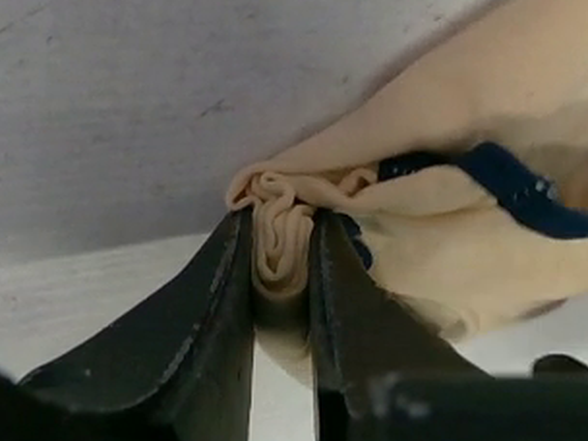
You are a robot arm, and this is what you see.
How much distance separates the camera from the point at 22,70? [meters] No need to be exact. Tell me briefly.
Seen from the camera, the point at 22,70 lies at a depth of 0.11 meters.
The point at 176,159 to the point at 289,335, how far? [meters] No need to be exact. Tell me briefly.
The distance from the point at 176,159 to the point at 289,335 is 0.04 meters.
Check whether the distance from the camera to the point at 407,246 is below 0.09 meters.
No.
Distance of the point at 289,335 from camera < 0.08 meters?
No.
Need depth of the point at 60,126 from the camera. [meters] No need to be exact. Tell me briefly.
Along the camera's viewing axis, the point at 60,126 is 0.12 meters out.
